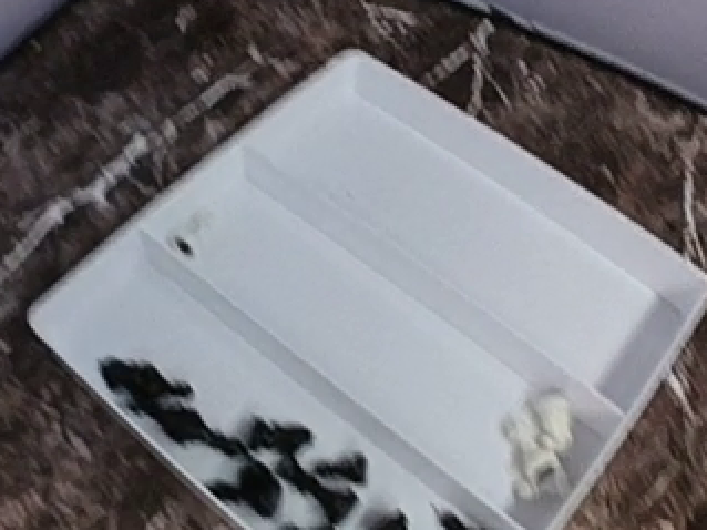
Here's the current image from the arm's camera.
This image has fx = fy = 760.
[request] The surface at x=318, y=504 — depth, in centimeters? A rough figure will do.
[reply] approx. 35 cm
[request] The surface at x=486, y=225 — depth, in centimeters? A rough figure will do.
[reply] approx. 44 cm
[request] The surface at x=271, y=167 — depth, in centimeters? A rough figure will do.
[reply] approx. 44 cm
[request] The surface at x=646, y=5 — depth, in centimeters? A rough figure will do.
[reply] approx. 56 cm
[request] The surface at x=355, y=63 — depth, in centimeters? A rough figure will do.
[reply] approx. 48 cm
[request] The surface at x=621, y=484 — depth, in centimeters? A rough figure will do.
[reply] approx. 37 cm
